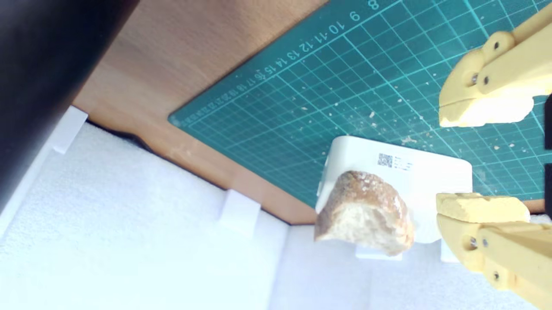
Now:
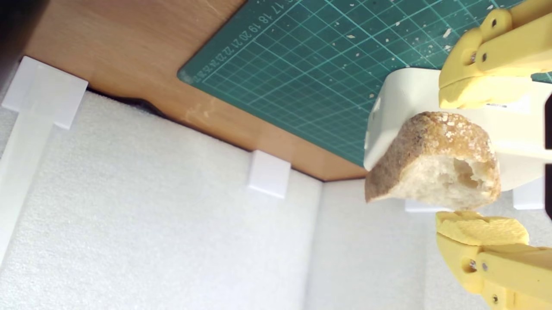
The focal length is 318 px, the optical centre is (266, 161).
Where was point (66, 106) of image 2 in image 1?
[65, 134]
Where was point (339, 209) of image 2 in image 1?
[301, 251]
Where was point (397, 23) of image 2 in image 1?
[336, 104]
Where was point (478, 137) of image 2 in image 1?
[387, 193]
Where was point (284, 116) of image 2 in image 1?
[255, 162]
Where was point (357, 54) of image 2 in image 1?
[310, 121]
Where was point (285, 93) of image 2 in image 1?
[256, 143]
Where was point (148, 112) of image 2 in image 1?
[137, 146]
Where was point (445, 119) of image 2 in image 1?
[363, 177]
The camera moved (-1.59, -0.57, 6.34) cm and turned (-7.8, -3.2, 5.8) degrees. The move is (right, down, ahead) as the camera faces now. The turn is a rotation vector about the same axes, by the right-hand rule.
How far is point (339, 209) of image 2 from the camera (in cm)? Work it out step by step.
In image 1: (301, 251)
Lens distortion: small
Corrected for the turn = (301, 251) rotated by (7.8, 3.2, -5.8) degrees = (324, 202)
Shift in x = 324 - 339 = -15 px
Pixels from centre = 324 - 266 = 58 px
Depth = (focal length × move right - pixels from centre × move ahead) / shift = (318 × (-1.59) - 58 × 6.34) / (-15) = (-505.62 - 367.72) / (-15) = -873.34 / (-15) = 58.2 cm
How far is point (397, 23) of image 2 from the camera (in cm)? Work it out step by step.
In image 1: (336, 104)
Lens distortion: small
Corrected for the turn = (336, 104) rotated by (7.8, 3.2, -5.8) degrees = (349, 49)
Shift in x = 349 - 397 = -48 px
Pixels from centre = 349 - 266 = 83 px
Depth = (focal length × move right - pixels from centre × move ahead) / shift = (318 × (-1.59) - 83 × 6.34) / (-48) = (-505.62 - 526.22) / (-48) = -1031.84 / (-48) = 21.5 cm
